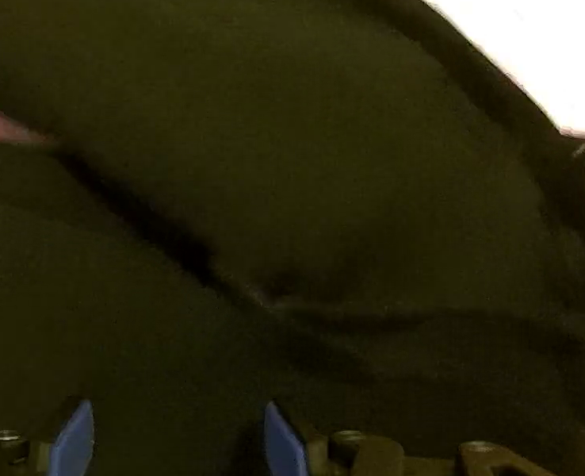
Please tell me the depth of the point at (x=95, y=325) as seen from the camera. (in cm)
15.7
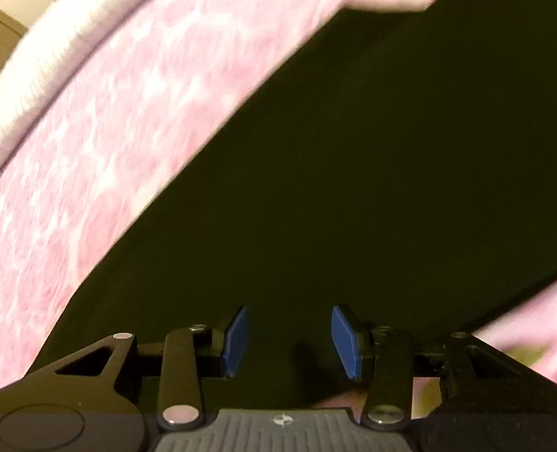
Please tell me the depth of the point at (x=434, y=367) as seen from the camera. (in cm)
8.0
